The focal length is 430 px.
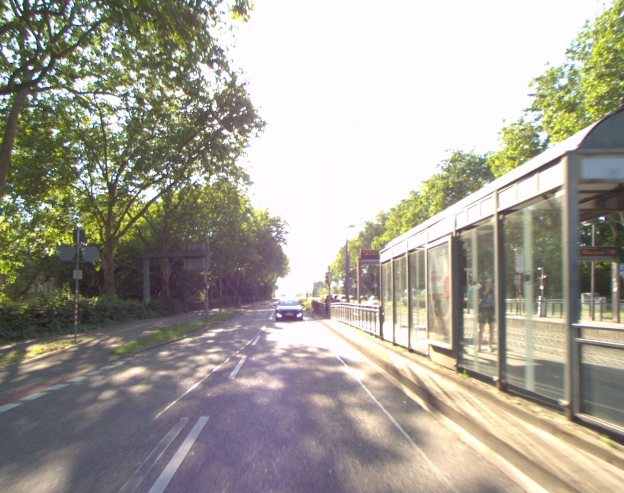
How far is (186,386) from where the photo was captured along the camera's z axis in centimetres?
794

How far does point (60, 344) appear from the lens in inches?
548

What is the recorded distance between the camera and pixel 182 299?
38426mm

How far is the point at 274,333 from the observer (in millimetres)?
18895

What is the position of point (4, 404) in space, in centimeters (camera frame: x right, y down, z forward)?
(-522, 265, 665)

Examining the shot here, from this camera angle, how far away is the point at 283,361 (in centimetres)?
1066

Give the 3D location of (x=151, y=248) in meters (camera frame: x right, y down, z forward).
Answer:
(-13.52, 0.21, 35.21)

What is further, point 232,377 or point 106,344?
point 106,344

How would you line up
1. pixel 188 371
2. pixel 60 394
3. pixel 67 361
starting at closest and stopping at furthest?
pixel 60 394 < pixel 188 371 < pixel 67 361

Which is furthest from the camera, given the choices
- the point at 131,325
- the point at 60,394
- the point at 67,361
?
the point at 131,325

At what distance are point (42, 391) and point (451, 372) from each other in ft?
24.5

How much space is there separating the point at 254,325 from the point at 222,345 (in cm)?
964

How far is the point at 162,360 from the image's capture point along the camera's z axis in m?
11.3

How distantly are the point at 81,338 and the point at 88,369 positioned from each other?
7.17 meters

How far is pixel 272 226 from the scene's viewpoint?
6018 cm

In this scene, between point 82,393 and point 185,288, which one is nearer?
point 82,393

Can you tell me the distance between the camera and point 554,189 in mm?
4525

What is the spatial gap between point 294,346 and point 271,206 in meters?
55.8

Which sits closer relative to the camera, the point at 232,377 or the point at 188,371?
the point at 232,377

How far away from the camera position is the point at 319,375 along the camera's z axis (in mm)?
8868

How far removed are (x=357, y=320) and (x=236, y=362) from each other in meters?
7.06

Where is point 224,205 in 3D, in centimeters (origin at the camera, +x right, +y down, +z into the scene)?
(-739, -327, 3549)

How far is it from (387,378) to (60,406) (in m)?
5.87
